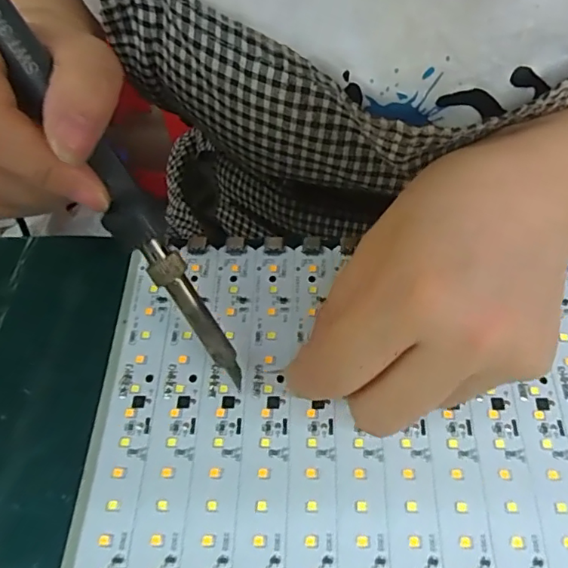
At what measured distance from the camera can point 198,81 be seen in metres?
0.201

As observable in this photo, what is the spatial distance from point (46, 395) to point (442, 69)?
198 mm

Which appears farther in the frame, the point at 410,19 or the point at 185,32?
the point at 185,32

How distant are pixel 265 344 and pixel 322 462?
0.049m

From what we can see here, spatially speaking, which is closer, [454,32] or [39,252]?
[454,32]

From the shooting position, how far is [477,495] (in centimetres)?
18.9

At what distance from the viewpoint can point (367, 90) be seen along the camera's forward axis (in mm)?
179

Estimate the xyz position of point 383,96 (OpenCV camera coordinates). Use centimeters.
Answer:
(3.8, -7.1, 17.8)

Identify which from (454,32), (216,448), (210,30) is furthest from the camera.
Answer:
(216,448)

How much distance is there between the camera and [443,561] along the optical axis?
182 millimetres

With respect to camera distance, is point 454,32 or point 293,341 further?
point 293,341

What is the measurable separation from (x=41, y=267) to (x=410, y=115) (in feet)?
0.602

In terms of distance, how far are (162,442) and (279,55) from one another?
15.0 cm

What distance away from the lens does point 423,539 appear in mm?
185

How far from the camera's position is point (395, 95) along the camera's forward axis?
0.578ft

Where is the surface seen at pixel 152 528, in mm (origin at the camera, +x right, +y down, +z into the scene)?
(-44, 80, 192)

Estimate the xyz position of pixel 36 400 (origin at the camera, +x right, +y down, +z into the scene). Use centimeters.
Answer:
(-9.7, 4.3, 21.8)

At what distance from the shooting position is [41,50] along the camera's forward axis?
162 mm

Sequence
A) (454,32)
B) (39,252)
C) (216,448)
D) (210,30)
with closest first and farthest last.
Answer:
1. (454,32)
2. (210,30)
3. (216,448)
4. (39,252)

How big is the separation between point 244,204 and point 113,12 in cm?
16.4

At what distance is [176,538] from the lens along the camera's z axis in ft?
0.623

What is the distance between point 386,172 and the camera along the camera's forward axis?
21.3 centimetres

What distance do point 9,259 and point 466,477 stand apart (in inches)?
8.72
